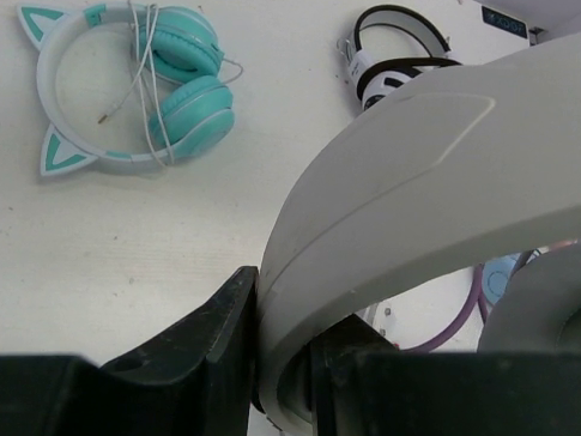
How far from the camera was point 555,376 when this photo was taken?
33mm

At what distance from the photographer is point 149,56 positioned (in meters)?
0.459

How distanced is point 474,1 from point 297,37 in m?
0.372

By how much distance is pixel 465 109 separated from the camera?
0.083 m

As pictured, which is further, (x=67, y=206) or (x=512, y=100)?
(x=67, y=206)

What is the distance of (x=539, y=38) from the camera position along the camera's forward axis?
2.876 ft

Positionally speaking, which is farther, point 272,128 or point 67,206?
point 272,128

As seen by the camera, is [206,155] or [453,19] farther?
[453,19]

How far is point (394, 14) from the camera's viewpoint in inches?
25.86

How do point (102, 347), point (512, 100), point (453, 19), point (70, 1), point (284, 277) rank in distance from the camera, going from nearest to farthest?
1. point (512, 100)
2. point (284, 277)
3. point (102, 347)
4. point (70, 1)
5. point (453, 19)

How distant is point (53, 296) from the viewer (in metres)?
0.434

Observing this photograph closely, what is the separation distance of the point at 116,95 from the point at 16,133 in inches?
4.08

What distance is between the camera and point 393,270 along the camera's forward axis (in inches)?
3.08

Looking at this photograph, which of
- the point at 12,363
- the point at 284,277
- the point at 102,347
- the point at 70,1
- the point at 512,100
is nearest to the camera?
the point at 12,363

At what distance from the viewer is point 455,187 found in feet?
0.249

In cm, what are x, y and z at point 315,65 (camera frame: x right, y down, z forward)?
(3.3, -19.9, 61.7)

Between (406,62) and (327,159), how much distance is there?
1.677ft

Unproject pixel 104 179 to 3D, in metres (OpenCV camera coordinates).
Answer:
(-0.186, -0.039, 0.475)

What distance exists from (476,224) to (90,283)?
44.2cm

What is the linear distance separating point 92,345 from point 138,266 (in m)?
0.084

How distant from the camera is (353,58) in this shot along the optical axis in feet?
1.967

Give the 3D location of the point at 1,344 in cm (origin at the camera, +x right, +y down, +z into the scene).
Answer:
(-25.1, 11.0, 40.9)

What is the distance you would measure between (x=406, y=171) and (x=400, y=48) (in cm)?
65.3
